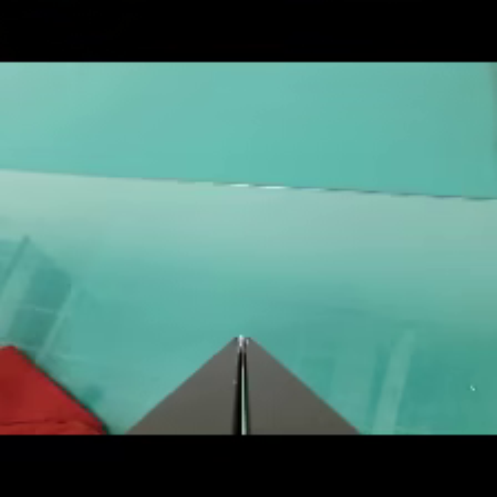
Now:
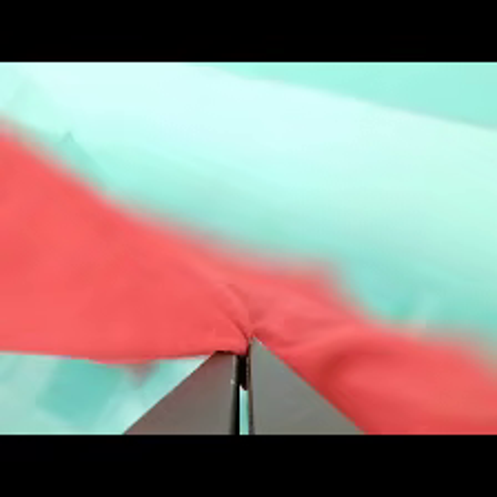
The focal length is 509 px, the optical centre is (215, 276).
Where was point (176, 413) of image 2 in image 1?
on the gripper
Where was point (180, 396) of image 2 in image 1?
on the gripper
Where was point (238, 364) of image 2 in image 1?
on the gripper
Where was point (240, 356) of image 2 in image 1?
on the gripper
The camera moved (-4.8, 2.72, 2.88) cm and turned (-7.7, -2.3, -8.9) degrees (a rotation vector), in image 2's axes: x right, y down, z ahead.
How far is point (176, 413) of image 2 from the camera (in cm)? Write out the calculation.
Match in image 1: it moves with the camera, so can't triangulate
Depth by eye ≈ 11.2 cm
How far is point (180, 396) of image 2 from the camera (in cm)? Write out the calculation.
Match in image 1: it moves with the camera, so can't triangulate
Depth by eye ≈ 12.1 cm
